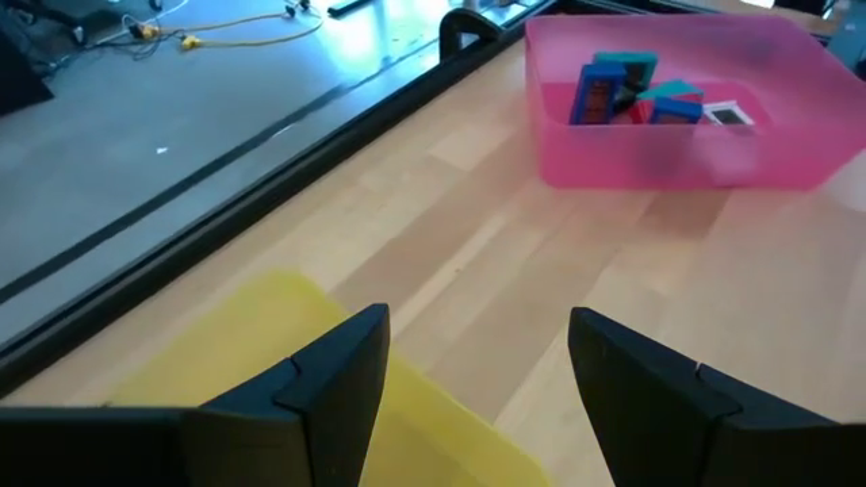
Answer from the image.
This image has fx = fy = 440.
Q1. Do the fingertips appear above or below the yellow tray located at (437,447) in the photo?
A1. above

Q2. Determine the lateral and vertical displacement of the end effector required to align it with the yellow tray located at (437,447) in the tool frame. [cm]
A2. left by 1.0; down by 13.1

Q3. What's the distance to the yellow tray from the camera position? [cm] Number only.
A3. 24.1

